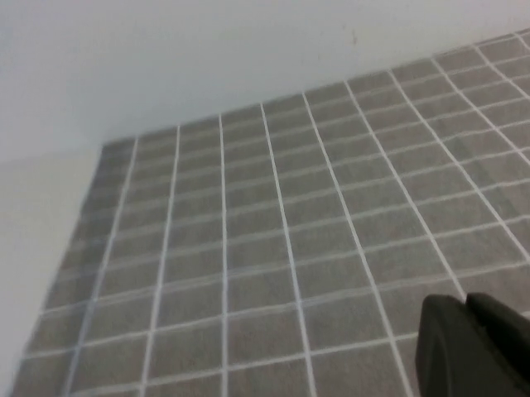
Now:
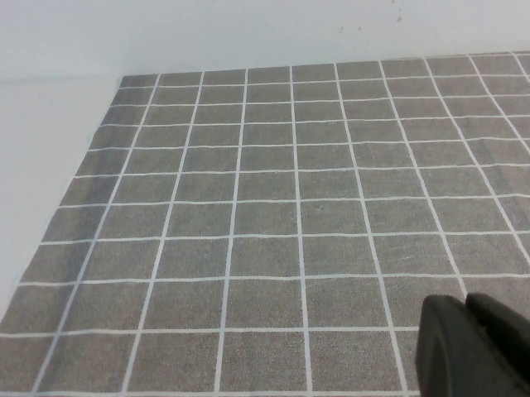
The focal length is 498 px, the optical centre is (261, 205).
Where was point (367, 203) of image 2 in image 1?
[354, 220]
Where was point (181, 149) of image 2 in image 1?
[167, 203]
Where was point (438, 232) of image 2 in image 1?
[427, 237]
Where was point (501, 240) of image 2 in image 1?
[490, 232]
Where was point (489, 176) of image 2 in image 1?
[470, 171]
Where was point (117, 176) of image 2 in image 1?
[108, 241]
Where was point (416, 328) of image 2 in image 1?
[416, 334]
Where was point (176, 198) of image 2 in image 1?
[168, 249]
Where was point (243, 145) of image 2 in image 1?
[226, 188]
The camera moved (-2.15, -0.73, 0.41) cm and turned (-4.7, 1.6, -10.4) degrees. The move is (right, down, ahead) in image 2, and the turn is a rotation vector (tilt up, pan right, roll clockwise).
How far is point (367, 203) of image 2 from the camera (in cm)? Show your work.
Match in image 1: (354, 220)
Lens distortion: small
Without the rotation = (354, 220) rotated by (4.7, -1.6, 10.4) degrees = (339, 195)
Parallax in x = 339 - 367 = -28 px
Pixels from centre = 339 - 261 = 78 px
Depth = (focal length * move right - pixels from centre * move ahead) / parallax = (498 * (-2.15) - 78 * 0.41) / (-28) = (-1070.7 - 31.98) / (-28) = -1102.68 / (-28) = 39.4 cm
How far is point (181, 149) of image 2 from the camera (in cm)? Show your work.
Match in image 1: (167, 203)
Lens distortion: small
Without the rotation = (167, 203) rotated by (4.7, -1.6, 10.4) degrees = (158, 144)
Parallax in x = 158 - 181 = -23 px
Pixels from centre = 158 - 261 = -103 px
Depth = (focal length * move right - pixels from centre * move ahead) / parallax = (498 * (-2.15) - (-103) * 0.41) / (-23) = (-1070.7 - (-42.23)) / (-23) = -1028.47 / (-23) = 44.7 cm
